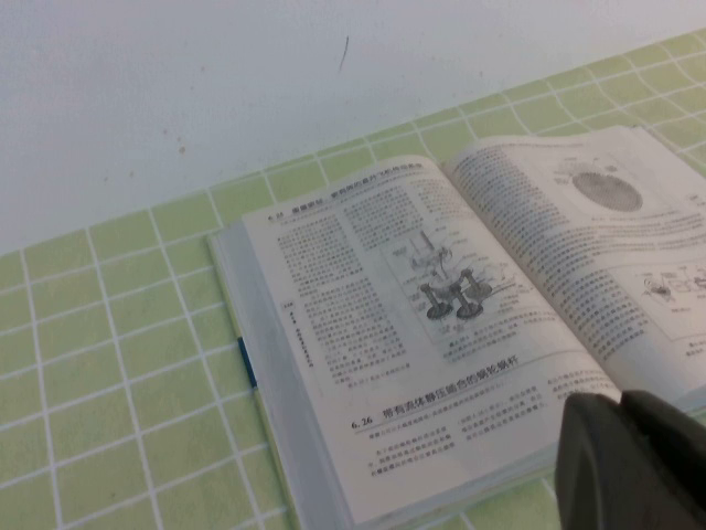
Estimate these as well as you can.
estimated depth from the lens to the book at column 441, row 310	419 mm
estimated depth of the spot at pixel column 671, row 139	621 mm
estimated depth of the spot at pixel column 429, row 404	372 mm
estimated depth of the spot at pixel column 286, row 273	470 mm
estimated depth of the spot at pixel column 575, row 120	650 mm
